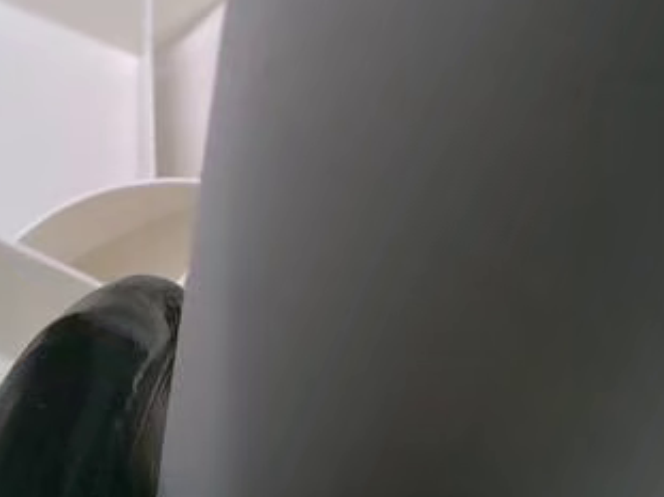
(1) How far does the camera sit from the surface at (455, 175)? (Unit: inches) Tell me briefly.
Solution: The camera depth at the surface at (455, 175) is 2.1 inches.
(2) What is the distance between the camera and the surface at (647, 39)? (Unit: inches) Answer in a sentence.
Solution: The image puts the surface at (647, 39) at a depth of 1.9 inches.
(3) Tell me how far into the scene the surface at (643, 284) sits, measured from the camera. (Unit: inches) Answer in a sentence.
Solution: Looking through the camera, the surface at (643, 284) is about 2.2 inches away.
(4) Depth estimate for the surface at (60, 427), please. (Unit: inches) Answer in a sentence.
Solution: The estimated depth of the surface at (60, 427) from the camera is 2.4 inches.
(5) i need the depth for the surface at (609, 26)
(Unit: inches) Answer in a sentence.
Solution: The estimated depth of the surface at (609, 26) from the camera is 1.9 inches.
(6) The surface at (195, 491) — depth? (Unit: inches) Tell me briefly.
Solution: The surface at (195, 491) is at a depth of 2.4 inches.
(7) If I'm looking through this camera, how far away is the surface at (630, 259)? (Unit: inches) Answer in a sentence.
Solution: The distance from the camera to the surface at (630, 259) is 2.1 inches.
